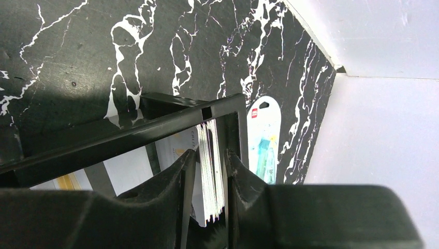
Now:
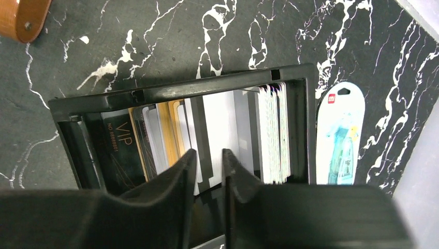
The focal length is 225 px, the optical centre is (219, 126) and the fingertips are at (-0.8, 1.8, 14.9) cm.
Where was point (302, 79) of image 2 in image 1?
[233, 113]
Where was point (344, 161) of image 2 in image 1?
[267, 170]
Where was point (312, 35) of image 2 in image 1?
[235, 51]
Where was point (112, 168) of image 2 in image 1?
out of view
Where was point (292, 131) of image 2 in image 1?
[223, 160]
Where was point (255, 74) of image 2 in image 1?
[185, 116]
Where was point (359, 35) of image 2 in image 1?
[273, 51]
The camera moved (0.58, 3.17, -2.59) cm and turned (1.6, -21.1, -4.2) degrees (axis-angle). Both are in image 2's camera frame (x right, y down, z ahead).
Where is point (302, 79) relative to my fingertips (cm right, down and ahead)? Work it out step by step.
Match in image 1: (233, 113)
Lens distortion: small
Corrected for the turn = (233, 113) rotated by (-1.6, 21.1, 4.2) degrees = (323, 123)
Shift in y = 123 − 79 = 44 px
Pixels from centre = 123 − 126 = -3 px
Depth = (focal length × move down − pixels from centre × move ahead) / shift = (225 × 3.17 − (-3) × (-2.59)) / 44 = (713.25 − 7.77) / 44 = 705.48 / 44 = 16.0 cm
Right of the camera = (x − centre x) × depth / focal length = (302 − 219) × 16.0 / 225 = 5.9 cm
Down from the camera = (y − centre y) × depth / focal length = (79 − 126) × 16.0 / 225 = -3.3 cm
Offset = (right, down, depth) − fingertips = (5.9, -3.3, 16.0) − (-0.8, 1.8, 14.9) = (6.7, -5.1, 1.1) cm
Would the fingertips close on that exact spot? no
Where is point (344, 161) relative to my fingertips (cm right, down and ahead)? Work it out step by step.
Match in image 1: (267, 170)
Lens distortion: small
Corrected for the turn = (267, 170) rotated by (-1.6, 21.1, 4.2) degrees = (362, 192)
Shift in y = 192 − 161 = 31 px
Pixels from centre = 192 − 126 = 66 px
Depth = (focal length × move down − pixels from centre × move ahead) / shift = (225 × 3.17 − 66 × (-2.59)) / 31 = (713.25 − (-170.94)) / 31 = 884.19 / 31 = 28.5 cm
Right of the camera = (x − centre x) × depth / focal length = (344 − 219) × 28.5 / 225 = 15.8 cm
Down from the camera = (y − centre y) × depth / focal length = (161 − 126) × 28.5 / 225 = 4.4 cm
Offset = (right, down, depth) − fingertips = (15.8, 4.4, 28.5) − (-0.8, 1.8, 14.9) = (16.6, 2.6, 13.6) cm
Would the fingertips close on that exact spot? no
